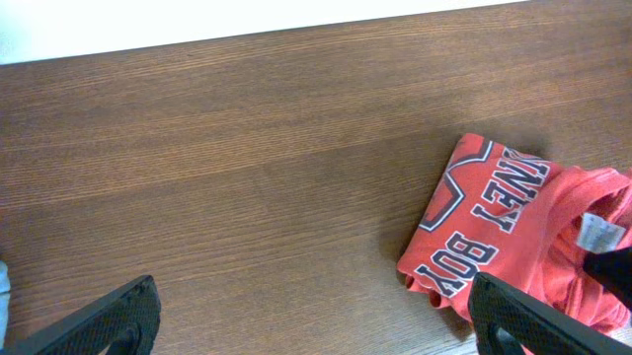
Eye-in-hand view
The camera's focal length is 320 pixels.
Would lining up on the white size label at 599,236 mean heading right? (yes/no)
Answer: Yes.
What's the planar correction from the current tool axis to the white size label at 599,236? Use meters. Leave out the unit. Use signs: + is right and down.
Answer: (0.253, 0.099)
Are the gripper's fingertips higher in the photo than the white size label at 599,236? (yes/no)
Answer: No.
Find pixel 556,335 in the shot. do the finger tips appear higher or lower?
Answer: Higher.
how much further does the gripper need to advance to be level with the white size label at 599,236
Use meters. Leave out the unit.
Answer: 0.162
